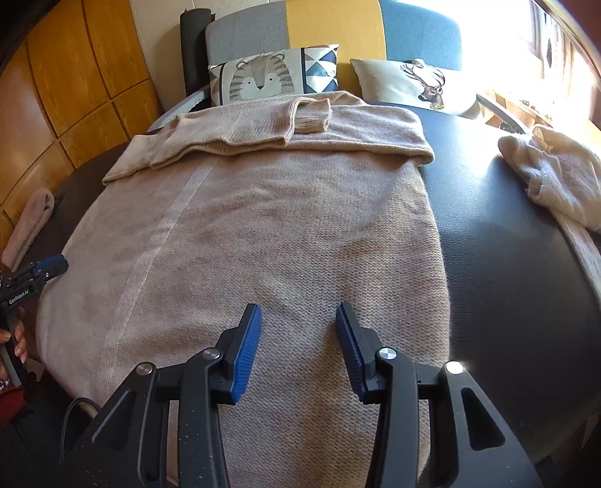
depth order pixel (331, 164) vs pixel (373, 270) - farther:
Pixel (331, 164).
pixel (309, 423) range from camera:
90mm.
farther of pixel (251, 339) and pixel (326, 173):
Pixel (326, 173).
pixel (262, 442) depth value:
86mm.
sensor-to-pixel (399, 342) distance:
108mm.
